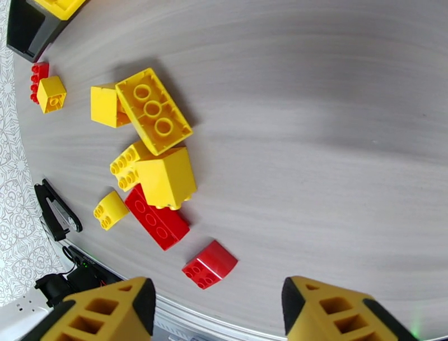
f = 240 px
### Moving straight at a fixed speed, which of the side yellow brick @ (167,178) or the small yellow lego @ (111,208) would take the camera fewer seconds to touch?
the side yellow brick

### Relative to the small yellow lego @ (111,208), is steering to the right a move toward or away from it?
away from

### Suppose scene points in front of the lens get negative z values. Which object's z is the minimum of the two, the side yellow brick @ (167,178) or the small yellow lego @ (111,208)?
the small yellow lego

